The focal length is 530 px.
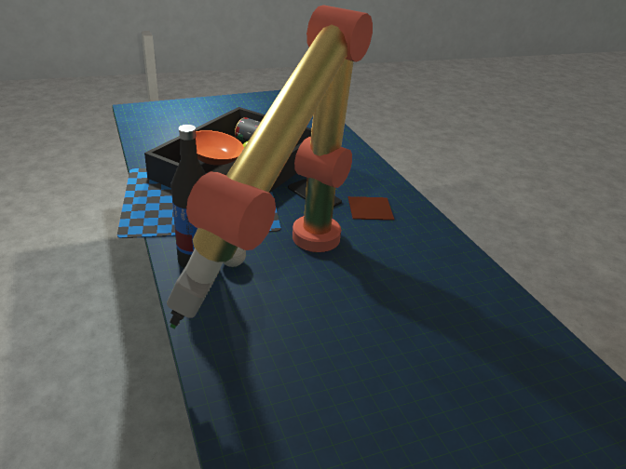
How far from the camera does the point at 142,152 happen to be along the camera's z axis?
1.51 m

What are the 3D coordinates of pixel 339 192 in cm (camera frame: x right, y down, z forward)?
(6.8, -11.1, 140.0)

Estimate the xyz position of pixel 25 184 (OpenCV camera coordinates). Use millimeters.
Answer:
(-1387, -242, 2473)

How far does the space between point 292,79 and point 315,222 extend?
0.38 meters

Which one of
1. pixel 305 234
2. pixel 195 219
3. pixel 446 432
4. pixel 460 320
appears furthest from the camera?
pixel 305 234

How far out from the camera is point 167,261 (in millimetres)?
1108

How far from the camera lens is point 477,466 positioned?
786 millimetres

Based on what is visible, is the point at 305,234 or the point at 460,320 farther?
the point at 305,234

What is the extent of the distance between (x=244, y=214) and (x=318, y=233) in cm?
51.4

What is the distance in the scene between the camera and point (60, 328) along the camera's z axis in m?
1.74

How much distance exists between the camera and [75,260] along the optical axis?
204.3 cm

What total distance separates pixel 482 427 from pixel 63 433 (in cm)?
114.8

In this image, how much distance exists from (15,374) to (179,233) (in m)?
0.94

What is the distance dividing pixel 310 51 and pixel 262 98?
1053 millimetres

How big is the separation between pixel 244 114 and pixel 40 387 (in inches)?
40.58

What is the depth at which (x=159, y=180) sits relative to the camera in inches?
53.53

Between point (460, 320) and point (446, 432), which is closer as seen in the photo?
point (446, 432)

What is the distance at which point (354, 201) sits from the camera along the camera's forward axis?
136.1 cm

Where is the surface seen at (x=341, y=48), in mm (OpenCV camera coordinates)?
(47, -317, 911)

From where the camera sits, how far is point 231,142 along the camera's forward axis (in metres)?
1.45

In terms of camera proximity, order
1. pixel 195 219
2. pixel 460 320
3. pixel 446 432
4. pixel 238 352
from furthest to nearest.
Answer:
1. pixel 460 320
2. pixel 238 352
3. pixel 446 432
4. pixel 195 219

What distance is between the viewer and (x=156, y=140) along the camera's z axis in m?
1.57
